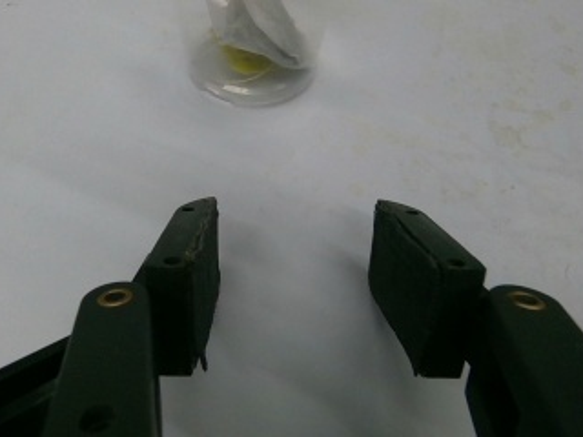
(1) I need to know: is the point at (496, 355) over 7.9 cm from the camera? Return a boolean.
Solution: false
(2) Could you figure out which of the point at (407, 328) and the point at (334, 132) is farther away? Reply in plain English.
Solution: Looking at the point at (407, 328) and the point at (334, 132), the one further back is the point at (334, 132).
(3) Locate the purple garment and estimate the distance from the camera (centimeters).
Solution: I don't see the purple garment anywhere in the frame.
